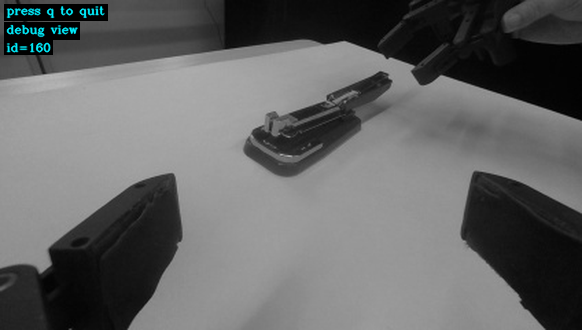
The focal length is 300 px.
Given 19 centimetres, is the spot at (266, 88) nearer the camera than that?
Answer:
No
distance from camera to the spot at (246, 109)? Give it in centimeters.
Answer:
About 33.0 centimetres
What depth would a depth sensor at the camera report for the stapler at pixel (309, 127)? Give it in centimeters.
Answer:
About 26.5 centimetres
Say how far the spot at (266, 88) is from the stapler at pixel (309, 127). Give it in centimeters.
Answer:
About 14.3 centimetres
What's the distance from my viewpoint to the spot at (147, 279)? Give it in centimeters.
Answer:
About 7.4 centimetres
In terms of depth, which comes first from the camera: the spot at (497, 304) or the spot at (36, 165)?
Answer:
The spot at (497, 304)
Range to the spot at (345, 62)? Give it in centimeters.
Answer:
About 52.4 centimetres
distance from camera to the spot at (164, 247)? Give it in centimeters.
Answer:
About 8.1 centimetres
